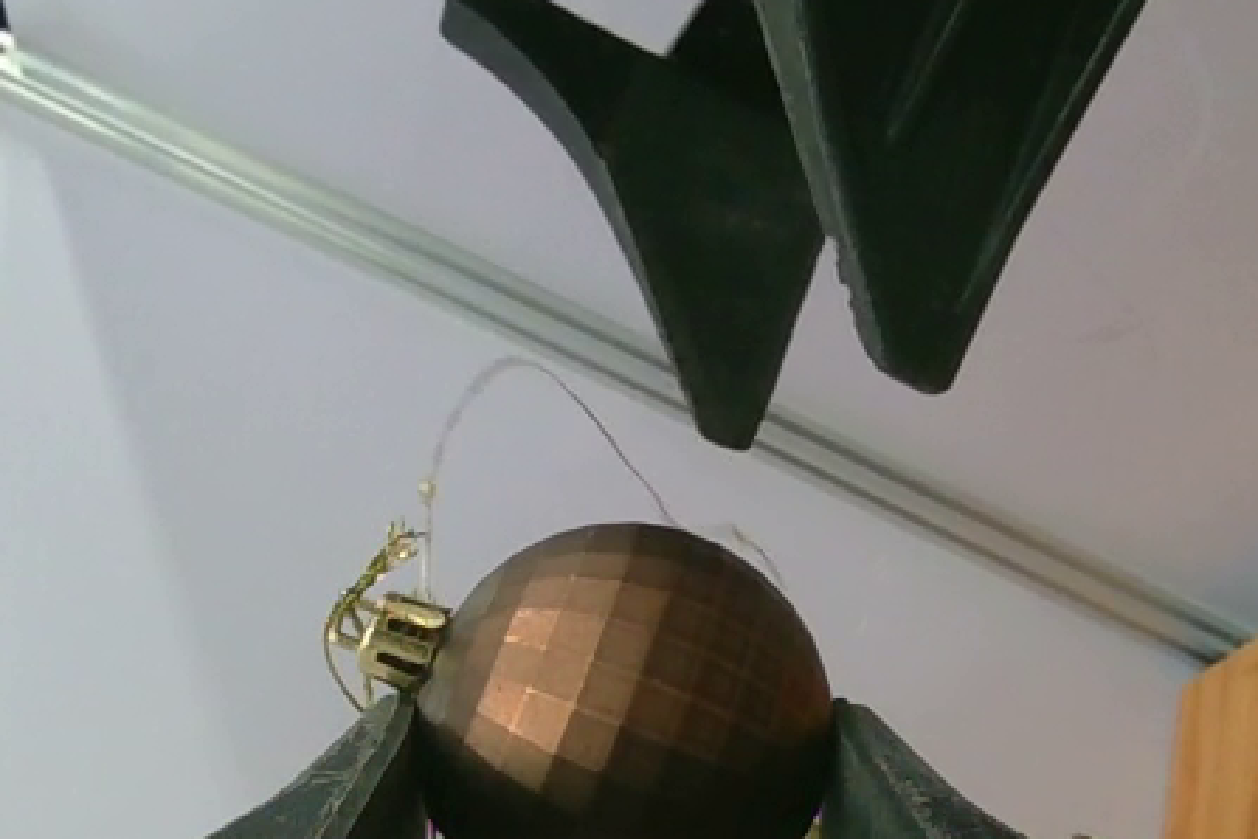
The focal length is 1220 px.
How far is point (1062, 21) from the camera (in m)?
0.182
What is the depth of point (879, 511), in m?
0.856
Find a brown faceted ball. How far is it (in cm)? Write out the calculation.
Pixel: (623, 696)
Edge pixels: (423, 732), (831, 732)
Size in the image = 831 − 423 = 408 px
Real size ≈ 4.2 cm
Distance = focal length × real size ÷ size in the image = 1220 × 4.2 ÷ 408 = 12.6 cm
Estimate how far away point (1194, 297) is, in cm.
67.2
